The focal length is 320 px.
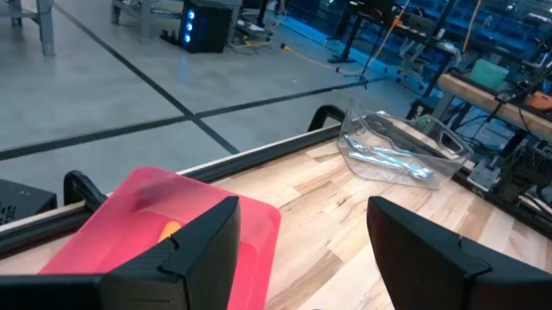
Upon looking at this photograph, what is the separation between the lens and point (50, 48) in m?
2.416

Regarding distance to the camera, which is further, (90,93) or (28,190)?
(90,93)

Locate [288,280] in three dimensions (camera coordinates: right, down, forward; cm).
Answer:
(1.6, 15.5, 39.5)

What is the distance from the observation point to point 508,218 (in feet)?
2.338

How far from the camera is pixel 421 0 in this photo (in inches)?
155.17

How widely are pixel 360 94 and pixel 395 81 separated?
50.83 inches

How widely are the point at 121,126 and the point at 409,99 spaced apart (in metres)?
3.595

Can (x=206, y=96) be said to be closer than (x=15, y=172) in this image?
No

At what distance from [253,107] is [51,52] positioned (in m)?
1.598

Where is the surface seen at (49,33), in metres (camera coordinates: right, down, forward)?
(-1.695, -0.910, 2.371)

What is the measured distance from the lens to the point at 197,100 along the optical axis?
2493 millimetres

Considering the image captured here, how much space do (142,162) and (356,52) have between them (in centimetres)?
398.3

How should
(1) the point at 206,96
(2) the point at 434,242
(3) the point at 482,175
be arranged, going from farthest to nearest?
(1) the point at 206,96, (3) the point at 482,175, (2) the point at 434,242

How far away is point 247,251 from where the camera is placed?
0.417 m

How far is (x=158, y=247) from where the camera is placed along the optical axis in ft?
0.227

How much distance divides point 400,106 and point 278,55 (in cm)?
165.5

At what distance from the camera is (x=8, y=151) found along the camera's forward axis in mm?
1514

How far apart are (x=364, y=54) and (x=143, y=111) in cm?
365.3

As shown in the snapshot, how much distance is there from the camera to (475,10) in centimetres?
373.4

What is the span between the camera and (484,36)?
3.822m

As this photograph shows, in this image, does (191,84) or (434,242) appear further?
(191,84)

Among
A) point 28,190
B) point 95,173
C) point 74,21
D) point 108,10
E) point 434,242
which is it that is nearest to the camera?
point 434,242

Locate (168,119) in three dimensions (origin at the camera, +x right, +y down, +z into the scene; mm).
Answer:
(-724, -238, 2162)
